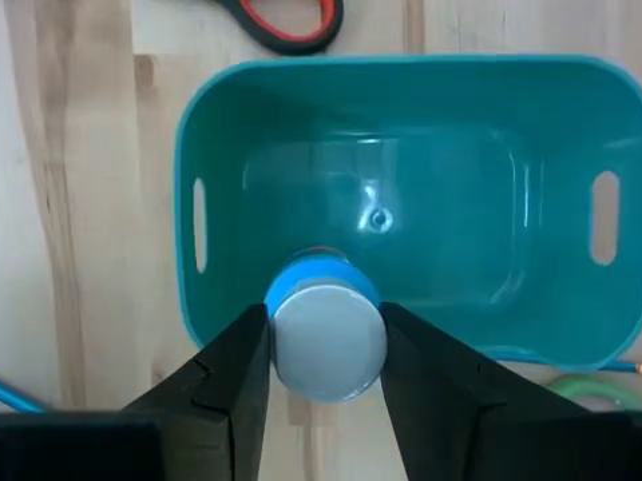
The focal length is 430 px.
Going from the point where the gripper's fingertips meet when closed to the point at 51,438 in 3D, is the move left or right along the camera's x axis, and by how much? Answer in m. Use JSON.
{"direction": "left", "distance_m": 0.023}

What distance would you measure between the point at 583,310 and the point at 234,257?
0.441 ft

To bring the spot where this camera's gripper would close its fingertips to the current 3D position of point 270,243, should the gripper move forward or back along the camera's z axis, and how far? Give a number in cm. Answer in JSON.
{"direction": "forward", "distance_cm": 8.4}

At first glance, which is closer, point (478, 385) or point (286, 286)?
point (478, 385)

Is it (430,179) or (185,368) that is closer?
(185,368)

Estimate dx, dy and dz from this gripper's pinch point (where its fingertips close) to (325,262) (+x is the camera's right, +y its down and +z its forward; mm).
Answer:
(0, -14, 7)

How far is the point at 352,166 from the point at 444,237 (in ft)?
0.173

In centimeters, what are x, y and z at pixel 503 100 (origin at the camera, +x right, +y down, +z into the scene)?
(6.9, -5.3, 17.0)

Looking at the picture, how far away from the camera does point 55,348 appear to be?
0.194 metres

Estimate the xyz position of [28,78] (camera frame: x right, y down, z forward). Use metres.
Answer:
(-0.133, -0.074, 0.186)

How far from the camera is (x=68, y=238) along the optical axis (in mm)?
192

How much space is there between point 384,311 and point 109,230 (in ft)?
0.481

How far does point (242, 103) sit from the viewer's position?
15.5 cm

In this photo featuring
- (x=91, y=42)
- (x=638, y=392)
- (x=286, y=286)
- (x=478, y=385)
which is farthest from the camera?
(x=638, y=392)

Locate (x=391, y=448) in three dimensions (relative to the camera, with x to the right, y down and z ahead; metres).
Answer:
(0.033, 0.100, 0.209)

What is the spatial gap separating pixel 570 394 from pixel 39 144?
27.2 centimetres

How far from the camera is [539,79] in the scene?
15.2cm

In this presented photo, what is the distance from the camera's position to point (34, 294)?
192 mm

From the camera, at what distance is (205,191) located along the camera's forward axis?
0.155 meters

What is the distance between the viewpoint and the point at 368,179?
19.7 centimetres

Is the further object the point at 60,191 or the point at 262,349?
the point at 60,191

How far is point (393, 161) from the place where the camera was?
197mm

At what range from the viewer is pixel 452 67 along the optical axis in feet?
0.469

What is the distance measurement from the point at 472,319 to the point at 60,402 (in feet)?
0.642

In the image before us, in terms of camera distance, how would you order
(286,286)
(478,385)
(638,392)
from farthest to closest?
1. (638,392)
2. (286,286)
3. (478,385)

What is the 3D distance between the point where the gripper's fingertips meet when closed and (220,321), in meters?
0.056

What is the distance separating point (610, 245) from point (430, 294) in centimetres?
7.1
